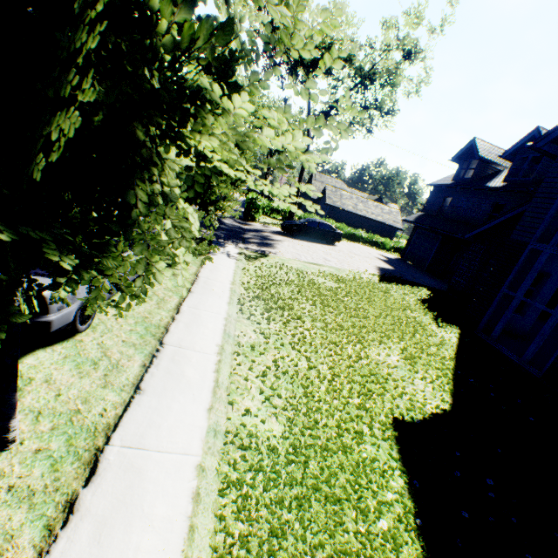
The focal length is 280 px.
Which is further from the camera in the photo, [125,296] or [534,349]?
[534,349]

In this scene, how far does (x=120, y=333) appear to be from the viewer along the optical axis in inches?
216

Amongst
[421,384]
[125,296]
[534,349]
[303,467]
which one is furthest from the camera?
[534,349]

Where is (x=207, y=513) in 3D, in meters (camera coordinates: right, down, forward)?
(-0.81, 2.65, 3.16)

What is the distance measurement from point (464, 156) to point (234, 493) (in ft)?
89.9

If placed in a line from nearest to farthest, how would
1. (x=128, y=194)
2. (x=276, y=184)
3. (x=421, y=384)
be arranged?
(x=128, y=194), (x=276, y=184), (x=421, y=384)

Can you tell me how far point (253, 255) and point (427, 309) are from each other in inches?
339

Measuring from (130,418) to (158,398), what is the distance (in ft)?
1.64

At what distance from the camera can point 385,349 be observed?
8.13 metres

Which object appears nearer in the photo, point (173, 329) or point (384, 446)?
point (384, 446)

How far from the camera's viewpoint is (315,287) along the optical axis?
11609 millimetres

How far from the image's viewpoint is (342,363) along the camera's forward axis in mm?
7043

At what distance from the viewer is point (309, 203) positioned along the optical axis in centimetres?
171

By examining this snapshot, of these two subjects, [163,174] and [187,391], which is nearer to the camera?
[163,174]

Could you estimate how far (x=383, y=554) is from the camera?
330 centimetres

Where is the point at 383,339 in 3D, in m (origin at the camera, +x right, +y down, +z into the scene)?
(3.22, 1.87, 8.61)

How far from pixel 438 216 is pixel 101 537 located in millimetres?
26283

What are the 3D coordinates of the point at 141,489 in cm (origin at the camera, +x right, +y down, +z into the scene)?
(-156, 239, 317)

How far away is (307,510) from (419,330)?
8.05 metres

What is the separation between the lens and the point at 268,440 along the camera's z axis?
14.3 feet

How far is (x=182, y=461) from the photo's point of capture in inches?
141

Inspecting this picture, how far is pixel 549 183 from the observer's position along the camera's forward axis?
9242mm

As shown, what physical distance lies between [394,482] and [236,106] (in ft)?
17.5
